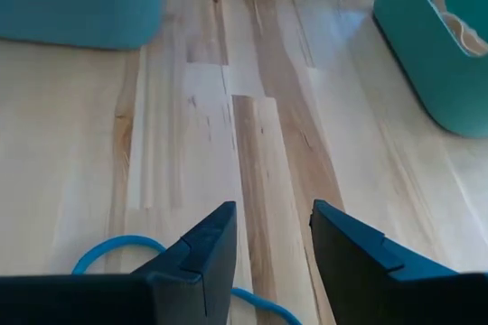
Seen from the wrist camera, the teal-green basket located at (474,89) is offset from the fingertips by 200 mm to the right.
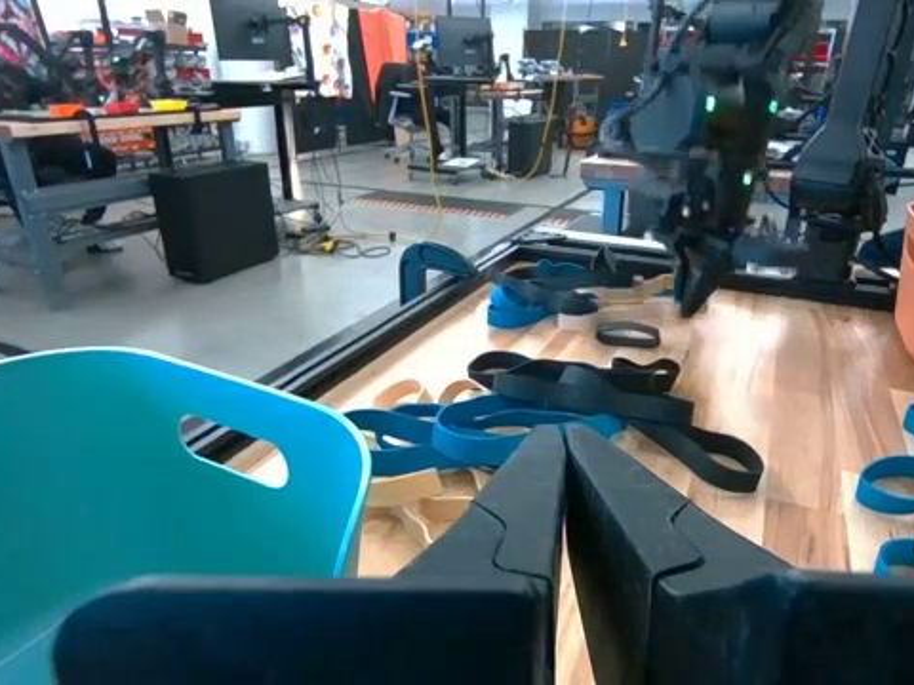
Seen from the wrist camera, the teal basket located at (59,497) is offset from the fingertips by 206 mm to the left.
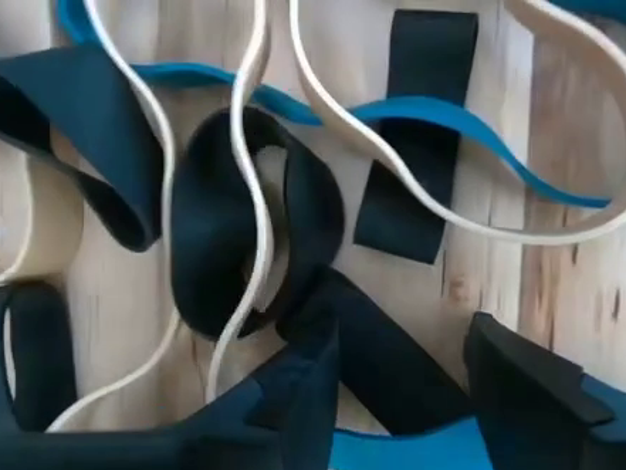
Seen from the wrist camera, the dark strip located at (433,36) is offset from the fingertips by 5 mm to the right.
